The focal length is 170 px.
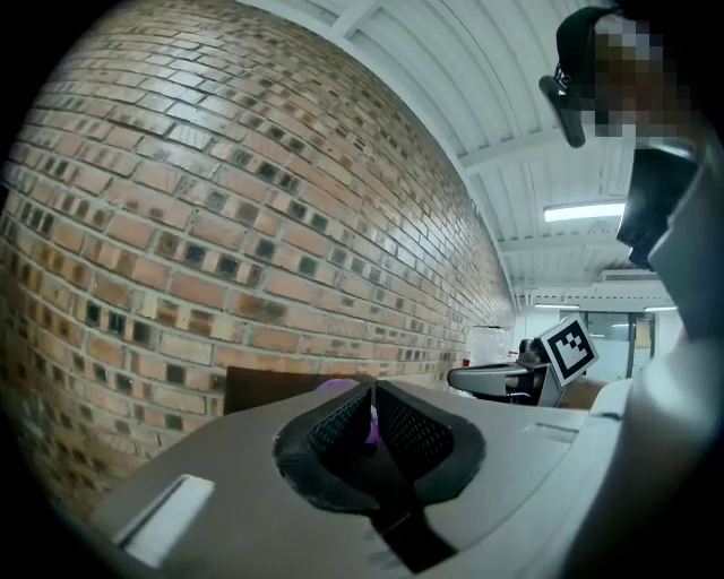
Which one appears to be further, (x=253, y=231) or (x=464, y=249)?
(x=464, y=249)

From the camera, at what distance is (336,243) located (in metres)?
0.454

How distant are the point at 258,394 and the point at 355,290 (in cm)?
35.4

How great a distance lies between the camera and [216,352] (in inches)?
10.67

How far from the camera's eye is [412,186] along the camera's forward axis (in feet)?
2.259

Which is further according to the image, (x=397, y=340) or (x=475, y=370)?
(x=397, y=340)

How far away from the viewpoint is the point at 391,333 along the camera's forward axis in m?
0.596

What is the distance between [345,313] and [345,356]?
0.415 feet

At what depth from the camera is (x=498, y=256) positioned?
2.004m

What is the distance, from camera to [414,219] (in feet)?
2.263

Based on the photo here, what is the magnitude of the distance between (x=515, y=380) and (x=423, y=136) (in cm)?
124.2

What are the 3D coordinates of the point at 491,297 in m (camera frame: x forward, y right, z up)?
(1.668, 1.399, -0.087)

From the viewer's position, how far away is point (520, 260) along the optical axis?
8.294 feet

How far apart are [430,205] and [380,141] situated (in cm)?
38.5

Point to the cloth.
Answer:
[335,383]

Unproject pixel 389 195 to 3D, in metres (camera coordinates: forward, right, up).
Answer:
(0.591, 0.086, 0.360)

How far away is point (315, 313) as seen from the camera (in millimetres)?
415

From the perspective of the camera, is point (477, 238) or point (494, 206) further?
point (494, 206)
